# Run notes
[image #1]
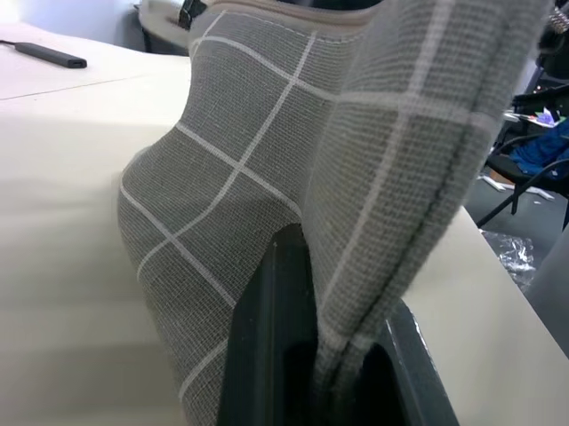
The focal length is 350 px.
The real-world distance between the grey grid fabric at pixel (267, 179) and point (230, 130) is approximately 2.3 cm.
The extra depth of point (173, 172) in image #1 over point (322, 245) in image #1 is 6.2 cm.
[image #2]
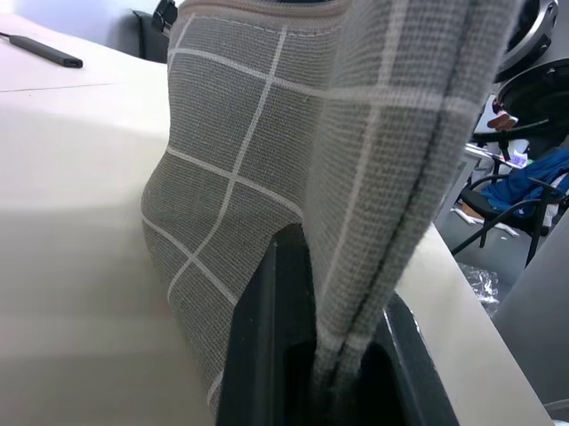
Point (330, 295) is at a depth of 5.9 cm.
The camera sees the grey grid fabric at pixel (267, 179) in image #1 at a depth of 10.8 cm.
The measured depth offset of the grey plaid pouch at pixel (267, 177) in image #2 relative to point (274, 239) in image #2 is 3.1 cm.
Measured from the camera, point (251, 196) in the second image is 11.2 cm away.
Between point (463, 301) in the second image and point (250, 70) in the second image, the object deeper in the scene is point (463, 301) in the second image.
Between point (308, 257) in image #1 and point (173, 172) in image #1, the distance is 7.6 cm.
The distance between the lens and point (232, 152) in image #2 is 11.6 cm.
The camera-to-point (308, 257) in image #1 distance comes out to 6.8 cm.
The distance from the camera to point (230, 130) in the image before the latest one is 11.7 cm.
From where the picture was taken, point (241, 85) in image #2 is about 11.4 cm away.
